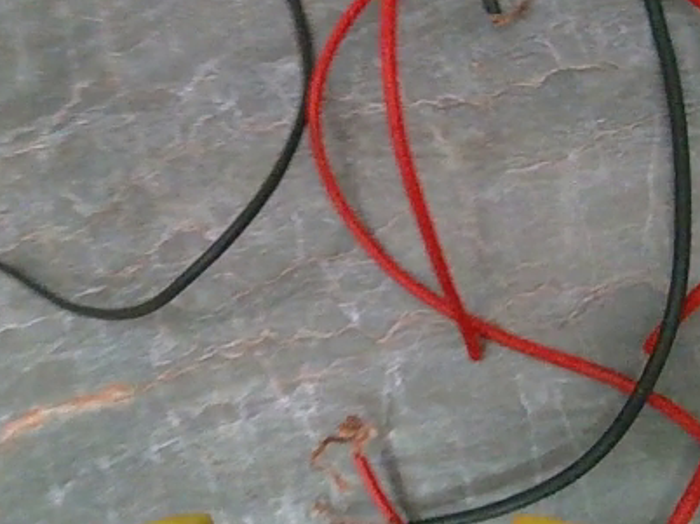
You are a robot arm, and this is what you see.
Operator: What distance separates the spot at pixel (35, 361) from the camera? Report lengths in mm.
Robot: 214 mm
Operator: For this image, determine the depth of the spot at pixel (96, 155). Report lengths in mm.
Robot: 212 mm
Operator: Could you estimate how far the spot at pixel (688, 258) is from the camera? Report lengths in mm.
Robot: 143 mm
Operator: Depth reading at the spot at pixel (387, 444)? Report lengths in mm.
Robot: 168 mm
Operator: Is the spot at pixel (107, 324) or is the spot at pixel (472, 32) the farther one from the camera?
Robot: the spot at pixel (107, 324)
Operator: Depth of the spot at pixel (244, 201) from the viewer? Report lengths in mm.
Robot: 190 mm
